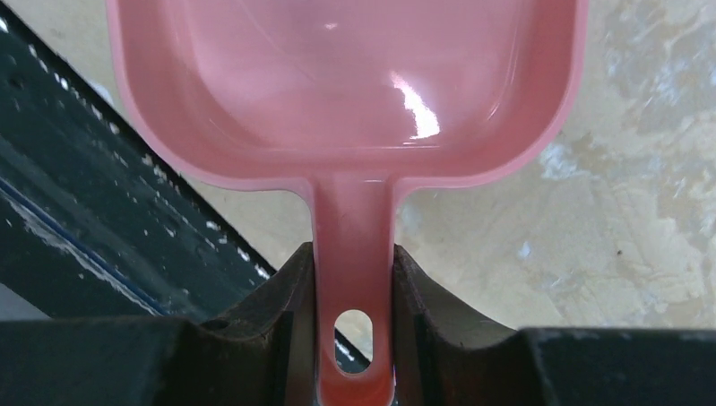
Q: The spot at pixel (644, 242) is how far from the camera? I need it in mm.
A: around 190 millimetres
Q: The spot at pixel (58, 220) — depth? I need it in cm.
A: around 18.1 centimetres
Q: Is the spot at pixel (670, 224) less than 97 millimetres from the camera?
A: no
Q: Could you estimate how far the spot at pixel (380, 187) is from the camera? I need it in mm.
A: around 118 millimetres
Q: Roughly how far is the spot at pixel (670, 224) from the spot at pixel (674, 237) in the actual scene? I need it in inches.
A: around 0.3 inches
